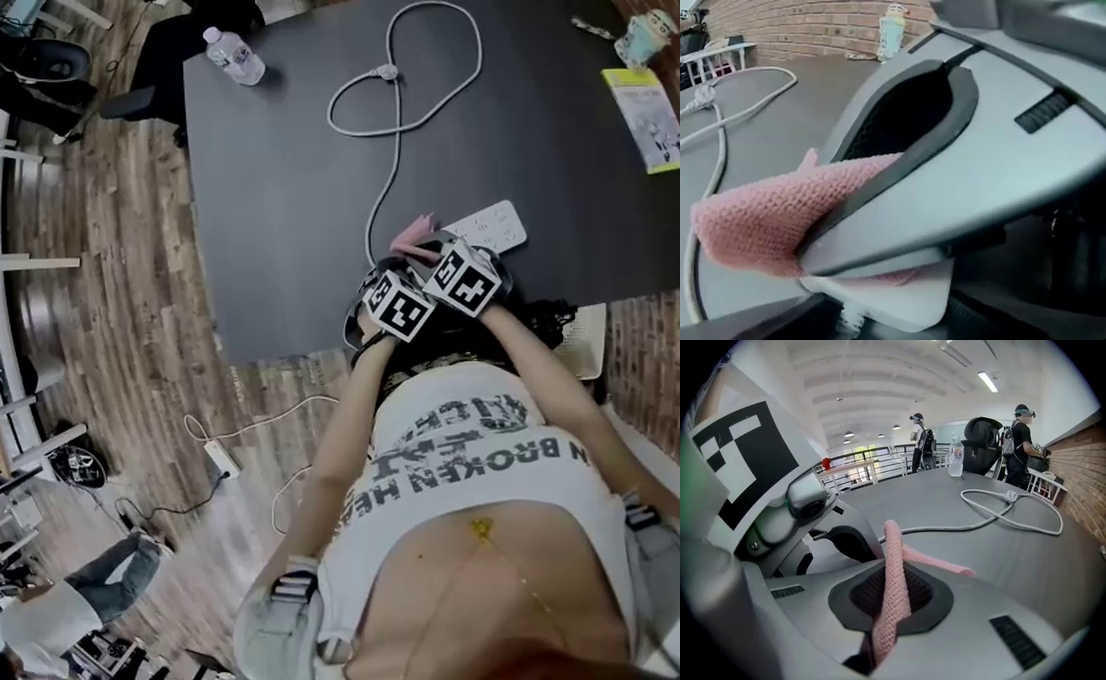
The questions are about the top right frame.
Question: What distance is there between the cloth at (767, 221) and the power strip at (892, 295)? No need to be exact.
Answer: ~71 mm

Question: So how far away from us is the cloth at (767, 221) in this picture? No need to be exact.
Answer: ~59 mm

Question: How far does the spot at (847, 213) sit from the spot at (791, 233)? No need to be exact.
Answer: ~26 mm

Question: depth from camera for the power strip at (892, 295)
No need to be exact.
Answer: ~85 mm

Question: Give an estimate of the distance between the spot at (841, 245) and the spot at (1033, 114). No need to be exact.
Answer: ~76 mm

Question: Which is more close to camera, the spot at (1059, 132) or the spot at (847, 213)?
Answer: The spot at (1059, 132)

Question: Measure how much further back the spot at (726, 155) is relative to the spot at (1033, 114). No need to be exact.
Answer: ~126 mm

